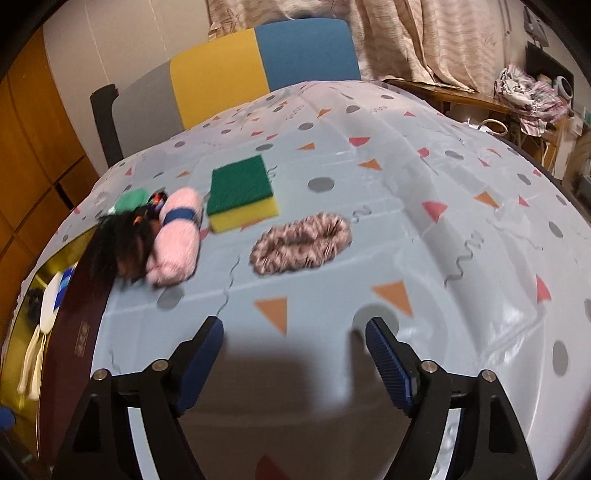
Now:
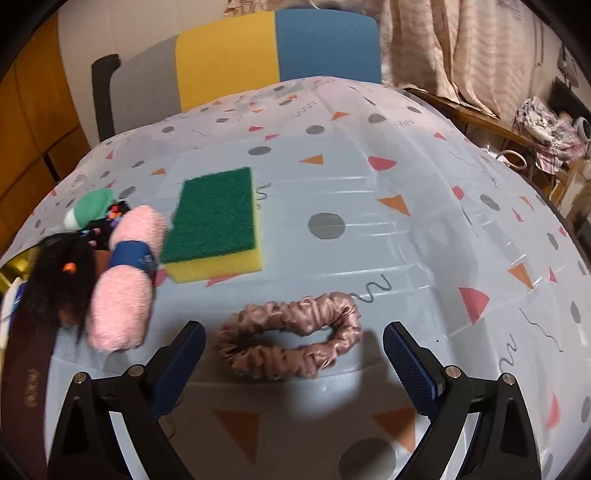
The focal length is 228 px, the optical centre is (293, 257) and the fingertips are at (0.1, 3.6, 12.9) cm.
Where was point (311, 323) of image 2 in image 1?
[315, 231]
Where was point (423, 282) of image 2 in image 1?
[396, 207]
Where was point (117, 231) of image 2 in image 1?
[165, 205]
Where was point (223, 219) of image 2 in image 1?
[248, 184]
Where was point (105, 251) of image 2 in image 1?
[157, 220]
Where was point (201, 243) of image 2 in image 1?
[235, 198]
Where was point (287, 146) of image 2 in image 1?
[285, 141]
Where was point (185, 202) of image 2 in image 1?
[217, 180]
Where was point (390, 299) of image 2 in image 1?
[371, 220]
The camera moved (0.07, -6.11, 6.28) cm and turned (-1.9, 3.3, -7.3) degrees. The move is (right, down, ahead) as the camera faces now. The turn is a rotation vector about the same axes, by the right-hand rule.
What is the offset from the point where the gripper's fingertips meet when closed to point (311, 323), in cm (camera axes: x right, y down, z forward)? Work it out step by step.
In image 1: (315, 231)
Lens distortion: small
With the camera's turn undone = (315, 231) rotated by (1.9, -3.3, 7.3) degrees = (306, 226)
Parallax in y = 226 - 323 = -97 px
Pixels from centre = 226 - 257 = -31 px
Depth = (focal length * move down - pixels from centre * move ahead) / parallax = (228 * (-6.11) - (-31) * 6.28) / (-97) = (-1393.08 - (-194.68)) / (-97) = -1198.4 / (-97) = 12.4 cm
Right of the camera = (x - centre x) * depth / focal length = (311 - 293) * 12.4 / 228 = 1.0 cm
Down from the camera = (y - centre y) * depth / focal length = (323 - 257) * 12.4 / 228 = 3.6 cm
Offset = (right, down, depth) - fingertips = (1.0, 3.6, 12.4) - (0.1, 3.6, 12.9) = (0.9, 0.0, -0.5) cm
If I closed now, would that point be between the fingertips? yes
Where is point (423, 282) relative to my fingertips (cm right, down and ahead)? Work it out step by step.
In image 1: (396, 207)
Lens distortion: too large to triangulate
Depth by eye: about 14.3 cm
Right of the camera: about 9.3 cm
Down from the camera: about 1.8 cm
Offset = (right, down, depth) - fingertips = (9.3, 1.8, 14.3) - (0.1, 3.6, 12.9) = (9.2, -1.8, 1.4) cm
If I closed now, would that point be between the fingertips? no
